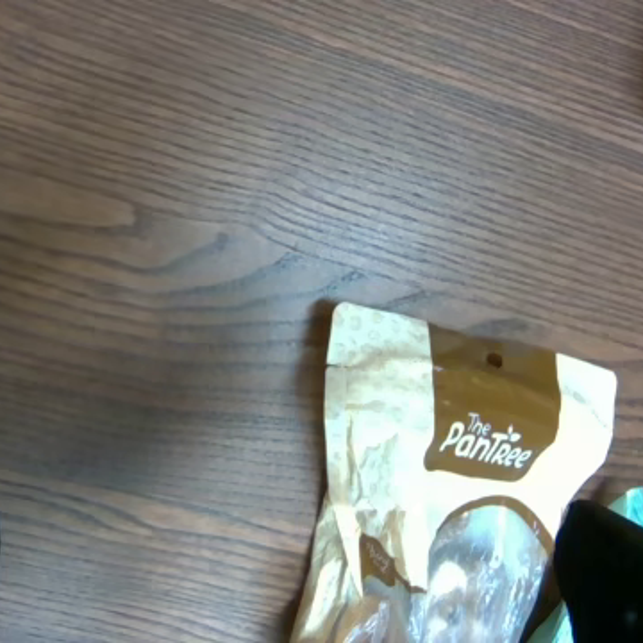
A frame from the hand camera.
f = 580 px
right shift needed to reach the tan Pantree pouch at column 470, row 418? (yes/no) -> Yes
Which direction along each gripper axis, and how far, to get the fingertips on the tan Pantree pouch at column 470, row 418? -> Right by 0.082 meters; down by 0.066 meters; forward by 0.123 meters
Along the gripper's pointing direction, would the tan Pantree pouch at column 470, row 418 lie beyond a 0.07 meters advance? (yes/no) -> Yes
